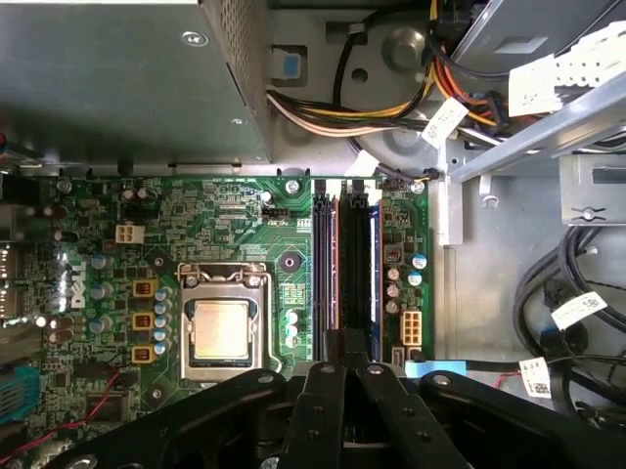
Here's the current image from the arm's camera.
### the depth at pixel (80, 336) in cm?
21.9 centimeters

### the depth at the processor near (220, 327) in cm?
21.5 centimeters

### the depth at the green motherboard near (197, 216) in cm?
22.2 centimeters

### the depth at pixel (540, 360) in cm?
21.0 centimeters

### the depth at pixel (425, 324) in cm?
21.9 centimeters

### the depth at pixel (267, 224) in cm?
22.2 centimeters

### From the camera's point of view, is pixel (286, 314) or pixel (453, 388) farther away?
pixel (286, 314)

### What's the depth to pixel (541, 103) in cm?
12.4 centimeters

